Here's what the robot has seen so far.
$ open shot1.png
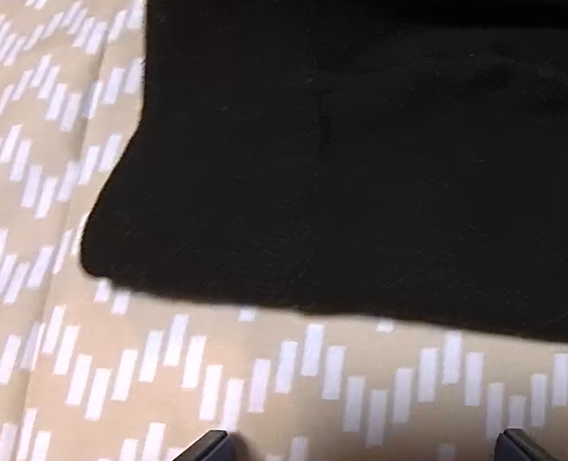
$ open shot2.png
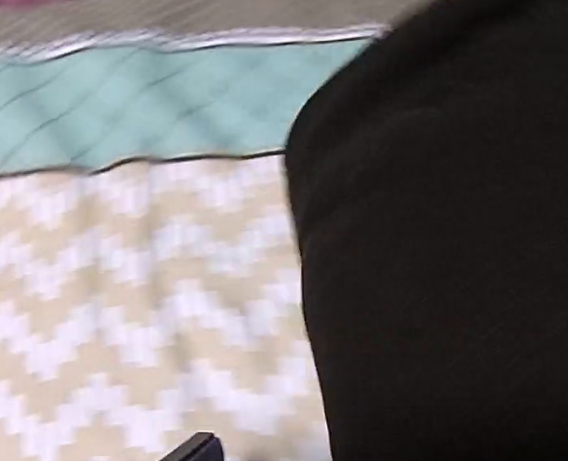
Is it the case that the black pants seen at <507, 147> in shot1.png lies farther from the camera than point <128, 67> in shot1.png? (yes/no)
no
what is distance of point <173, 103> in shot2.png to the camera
Close to 0.294 m.
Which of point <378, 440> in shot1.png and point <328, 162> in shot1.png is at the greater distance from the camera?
I'd go with point <328, 162> in shot1.png.
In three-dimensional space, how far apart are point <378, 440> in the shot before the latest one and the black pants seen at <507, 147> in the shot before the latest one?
approx 0.102 m
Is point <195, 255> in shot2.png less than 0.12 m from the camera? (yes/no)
no
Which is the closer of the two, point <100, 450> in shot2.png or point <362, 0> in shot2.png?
Point <100, 450> in shot2.png.
